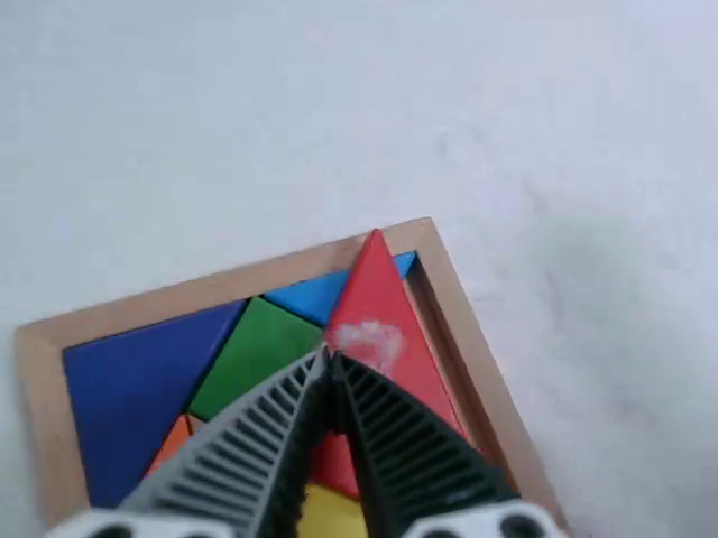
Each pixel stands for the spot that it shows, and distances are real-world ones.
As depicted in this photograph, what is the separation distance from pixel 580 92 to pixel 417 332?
0.124 m

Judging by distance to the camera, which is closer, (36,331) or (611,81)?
(36,331)

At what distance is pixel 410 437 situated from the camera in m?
0.095

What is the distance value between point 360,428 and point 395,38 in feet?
0.502

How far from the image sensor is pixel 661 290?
0.174 meters

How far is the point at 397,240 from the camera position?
158mm

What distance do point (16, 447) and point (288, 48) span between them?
0.495 ft

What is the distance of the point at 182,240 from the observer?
15.4cm

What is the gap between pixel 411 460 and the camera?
91mm

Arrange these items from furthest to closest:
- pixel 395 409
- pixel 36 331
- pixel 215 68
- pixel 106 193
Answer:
pixel 215 68 > pixel 106 193 > pixel 36 331 > pixel 395 409

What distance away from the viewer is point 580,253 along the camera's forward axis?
0.570 ft

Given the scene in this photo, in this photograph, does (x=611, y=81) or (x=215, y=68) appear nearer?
(x=215, y=68)

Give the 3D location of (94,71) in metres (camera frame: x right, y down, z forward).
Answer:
(-0.088, -0.066, 0.169)

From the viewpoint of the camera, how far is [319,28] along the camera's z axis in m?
0.190

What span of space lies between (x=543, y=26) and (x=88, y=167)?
0.181 metres

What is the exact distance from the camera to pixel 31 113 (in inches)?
6.33

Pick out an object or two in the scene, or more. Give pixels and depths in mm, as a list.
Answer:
- red triangle (379, 313): 144 mm

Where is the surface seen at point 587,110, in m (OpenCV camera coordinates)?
(0.088, -0.061, 0.196)
